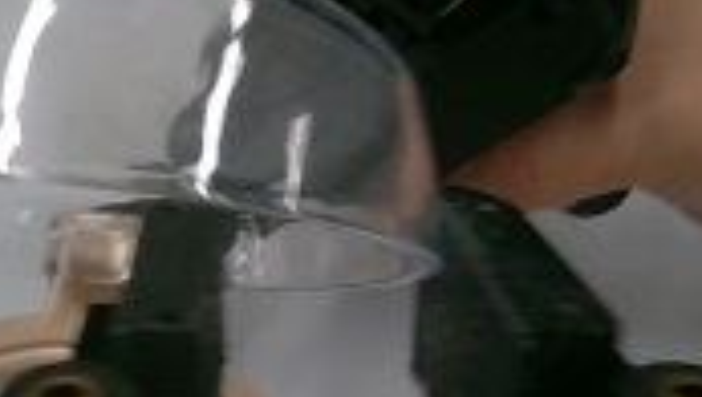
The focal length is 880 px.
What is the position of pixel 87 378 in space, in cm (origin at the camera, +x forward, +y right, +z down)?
(7.5, -2.3, 1.6)

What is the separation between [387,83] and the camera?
0.325 ft

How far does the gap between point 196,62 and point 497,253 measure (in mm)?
38

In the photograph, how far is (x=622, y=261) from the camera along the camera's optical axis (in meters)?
0.305

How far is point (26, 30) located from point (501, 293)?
51 mm

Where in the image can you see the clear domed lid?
[46,87]

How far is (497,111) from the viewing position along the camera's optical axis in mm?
171

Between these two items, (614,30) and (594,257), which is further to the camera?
(594,257)

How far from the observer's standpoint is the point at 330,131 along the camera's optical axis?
0.293 ft

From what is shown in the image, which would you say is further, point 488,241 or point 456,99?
point 456,99

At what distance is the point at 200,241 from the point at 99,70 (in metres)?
0.024

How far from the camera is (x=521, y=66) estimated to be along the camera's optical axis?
16.7 cm

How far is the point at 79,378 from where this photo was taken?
7.5 cm

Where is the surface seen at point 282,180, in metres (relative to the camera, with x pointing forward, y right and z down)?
(0.085, -0.007, -0.002)

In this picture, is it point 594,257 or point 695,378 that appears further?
point 594,257

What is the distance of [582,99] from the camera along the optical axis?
7.07 inches

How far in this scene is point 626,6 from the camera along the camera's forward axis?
0.549 ft
